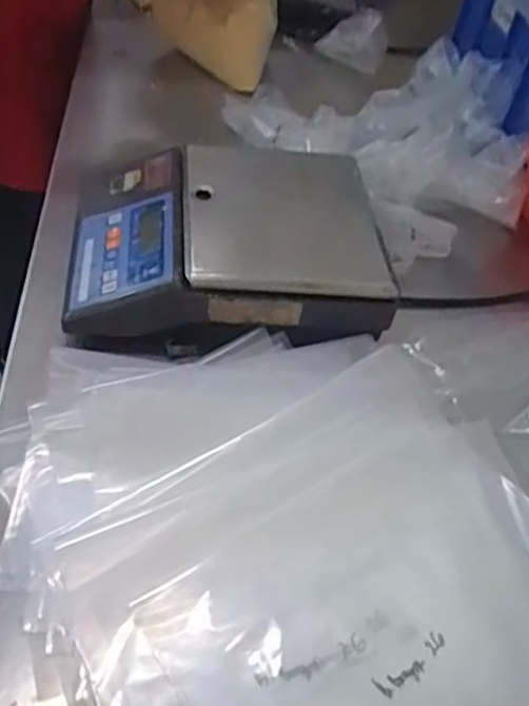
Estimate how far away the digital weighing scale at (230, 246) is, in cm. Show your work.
Opposite edges: (69, 262), (397, 282)
True size ≈ 35.4 cm
Size in pixels = sqrt((397 - 69)^2 + (282 - 262)^2) = 329 px
Focal length ≈ 740 px
Depth = focal length * true size / size in pixels = 740 * 35.4 / 329 = 79.6 cm
